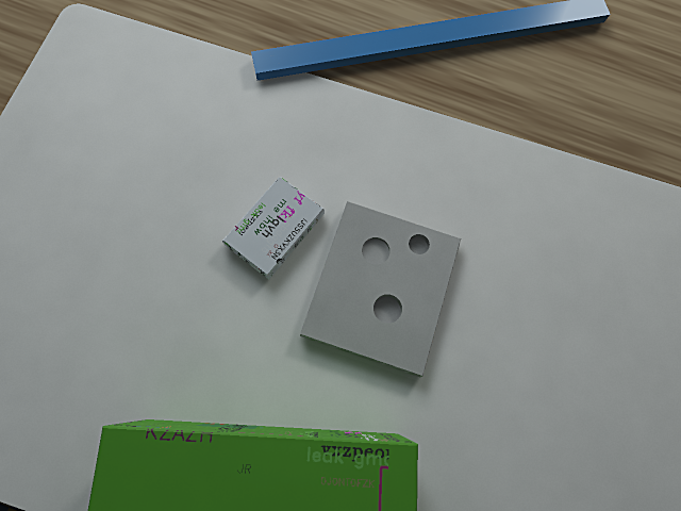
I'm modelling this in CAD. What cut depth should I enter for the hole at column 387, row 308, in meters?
0.006 m
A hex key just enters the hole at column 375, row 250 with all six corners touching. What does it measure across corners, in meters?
0.017 m
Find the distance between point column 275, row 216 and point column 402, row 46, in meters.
0.151 m
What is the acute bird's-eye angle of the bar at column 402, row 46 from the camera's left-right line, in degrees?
13°
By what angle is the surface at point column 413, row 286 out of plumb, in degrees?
90°
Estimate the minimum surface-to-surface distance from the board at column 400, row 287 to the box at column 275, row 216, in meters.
0.011 m
